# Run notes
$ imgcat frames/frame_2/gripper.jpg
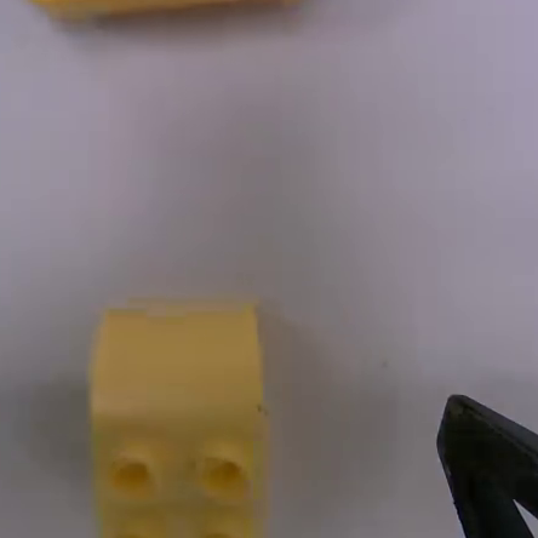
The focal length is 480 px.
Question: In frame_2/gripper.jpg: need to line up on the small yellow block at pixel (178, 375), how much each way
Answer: 0.5 cm left and 1.8 cm up in the gripper's frame.

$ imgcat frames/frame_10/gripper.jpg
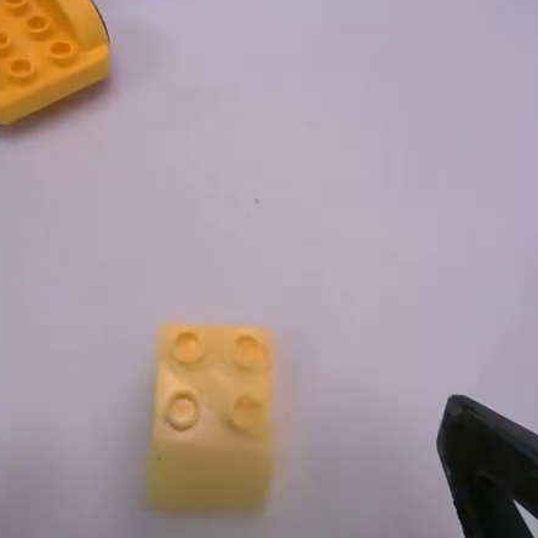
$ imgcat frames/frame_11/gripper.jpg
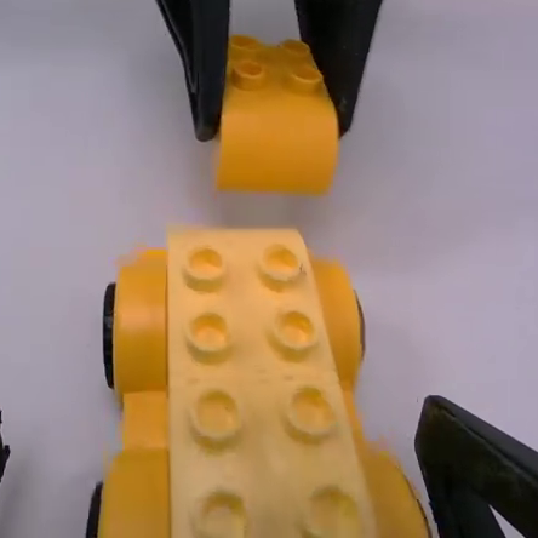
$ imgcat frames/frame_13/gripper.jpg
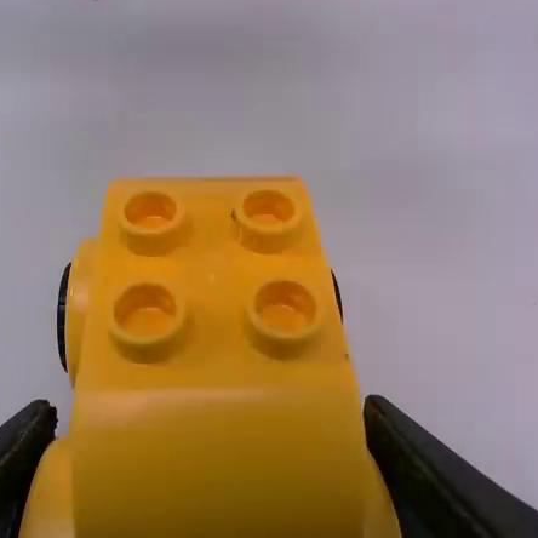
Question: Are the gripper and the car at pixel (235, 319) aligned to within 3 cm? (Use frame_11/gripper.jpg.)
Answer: yes

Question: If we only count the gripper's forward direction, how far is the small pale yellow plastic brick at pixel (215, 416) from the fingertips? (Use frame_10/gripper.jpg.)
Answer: 2.1 cm along the approach axis.

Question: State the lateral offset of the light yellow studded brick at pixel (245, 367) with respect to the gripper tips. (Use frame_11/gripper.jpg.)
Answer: Roughly 0.7 cm right.

